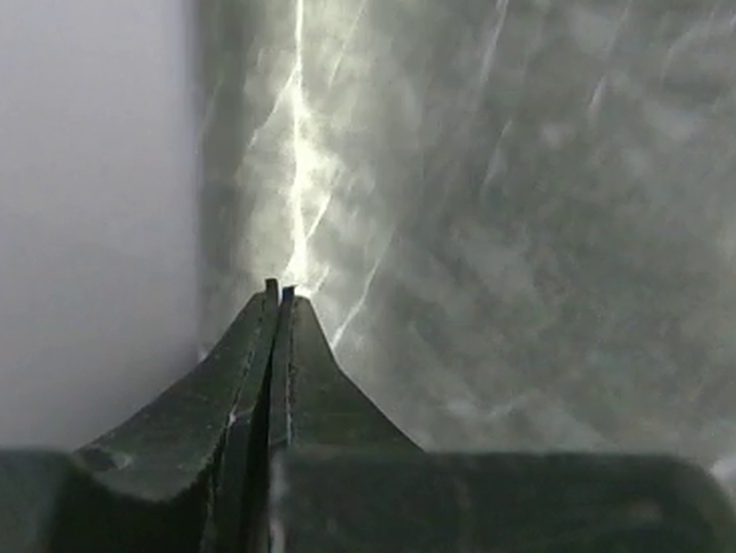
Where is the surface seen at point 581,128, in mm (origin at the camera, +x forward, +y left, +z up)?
(134, -35, 25)

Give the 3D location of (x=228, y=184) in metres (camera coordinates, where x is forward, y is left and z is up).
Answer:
(0.240, 0.043, 0.028)

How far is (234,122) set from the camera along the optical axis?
230mm

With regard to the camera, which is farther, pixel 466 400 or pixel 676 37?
pixel 466 400

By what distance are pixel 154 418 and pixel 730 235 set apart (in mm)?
84

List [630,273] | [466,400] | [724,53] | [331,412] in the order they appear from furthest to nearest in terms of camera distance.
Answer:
1. [466,400]
2. [630,273]
3. [724,53]
4. [331,412]

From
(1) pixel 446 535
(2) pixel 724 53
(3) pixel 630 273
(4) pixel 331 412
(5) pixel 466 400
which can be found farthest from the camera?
(5) pixel 466 400

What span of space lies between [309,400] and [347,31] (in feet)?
0.363

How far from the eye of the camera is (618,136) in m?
0.129

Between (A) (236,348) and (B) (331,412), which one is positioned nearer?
(B) (331,412)

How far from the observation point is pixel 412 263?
0.177 meters

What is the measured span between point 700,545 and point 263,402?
6.8 centimetres

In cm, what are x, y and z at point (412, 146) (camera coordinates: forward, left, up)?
(16.9, -0.9, 2.8)

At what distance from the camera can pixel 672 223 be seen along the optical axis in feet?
0.409

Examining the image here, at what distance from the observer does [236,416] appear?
0.089 meters

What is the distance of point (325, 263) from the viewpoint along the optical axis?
20.5cm

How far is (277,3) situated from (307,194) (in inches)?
1.97

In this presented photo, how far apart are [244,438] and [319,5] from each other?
13.0 centimetres

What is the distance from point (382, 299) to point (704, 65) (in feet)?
0.307

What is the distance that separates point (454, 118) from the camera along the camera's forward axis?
157mm

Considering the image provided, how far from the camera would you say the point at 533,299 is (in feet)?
0.495

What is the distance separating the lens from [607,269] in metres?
0.136

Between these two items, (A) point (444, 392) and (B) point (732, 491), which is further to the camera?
(A) point (444, 392)
